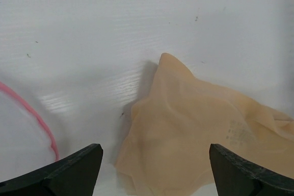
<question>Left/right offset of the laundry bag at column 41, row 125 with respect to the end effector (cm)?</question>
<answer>Something like 10.7 cm to the left.</answer>
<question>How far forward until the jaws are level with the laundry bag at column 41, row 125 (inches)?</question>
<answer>Approx. 1.4 in.</answer>
